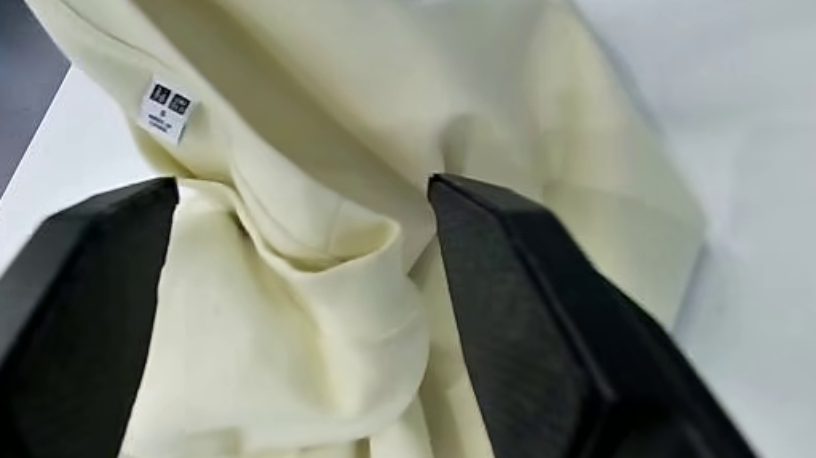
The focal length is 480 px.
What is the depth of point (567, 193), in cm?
16.1
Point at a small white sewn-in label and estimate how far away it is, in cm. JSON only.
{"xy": [166, 107], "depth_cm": 12.2}
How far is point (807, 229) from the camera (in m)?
0.13
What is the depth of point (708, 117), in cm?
15.7
